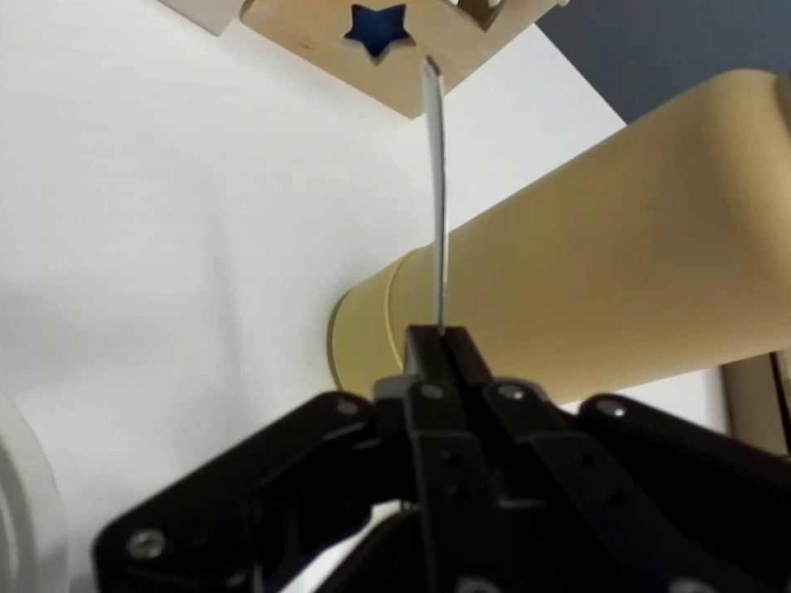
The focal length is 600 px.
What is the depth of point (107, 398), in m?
0.241
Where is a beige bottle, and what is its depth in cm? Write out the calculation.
Location: (650, 270)
Opposite edges: (632, 124), (693, 369)
Size in pixels = √((693 − 632)² + (369 − 124)²) = 252 px
Physical size ≈ 8.6 cm
Distance = focal length × physical size ÷ size in pixels = 600 × 8.6 ÷ 252 = 20.5 cm
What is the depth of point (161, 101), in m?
0.307
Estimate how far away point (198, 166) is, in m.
0.307
